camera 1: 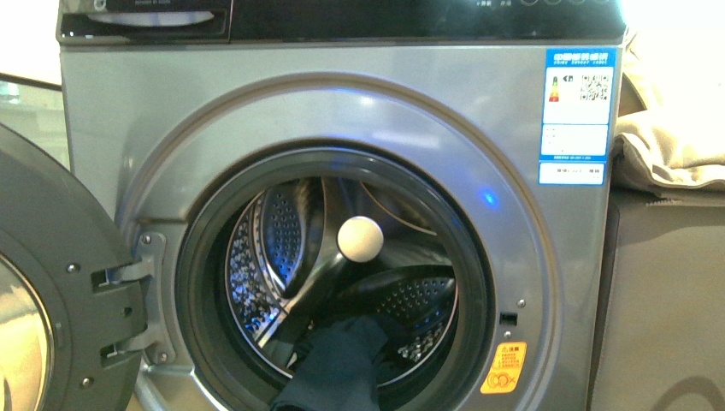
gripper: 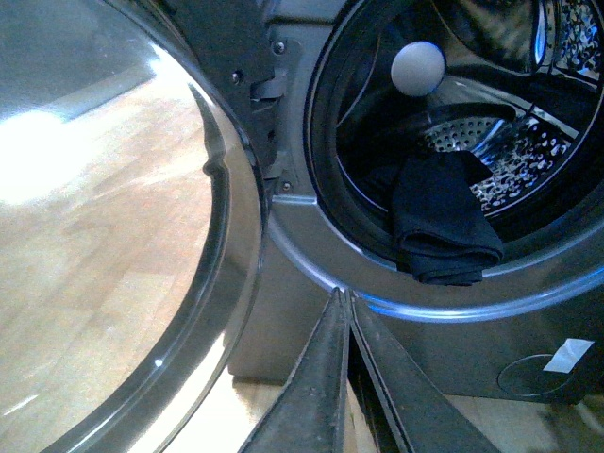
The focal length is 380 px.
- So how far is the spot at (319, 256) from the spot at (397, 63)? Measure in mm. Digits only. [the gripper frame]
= 481
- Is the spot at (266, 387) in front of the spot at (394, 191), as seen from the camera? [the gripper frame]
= No
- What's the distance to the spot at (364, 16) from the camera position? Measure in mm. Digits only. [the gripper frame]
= 336
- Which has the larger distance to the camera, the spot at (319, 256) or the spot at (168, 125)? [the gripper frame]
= spot at (319, 256)
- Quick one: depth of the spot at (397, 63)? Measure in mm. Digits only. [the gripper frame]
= 751
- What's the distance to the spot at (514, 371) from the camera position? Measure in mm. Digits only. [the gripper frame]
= 590
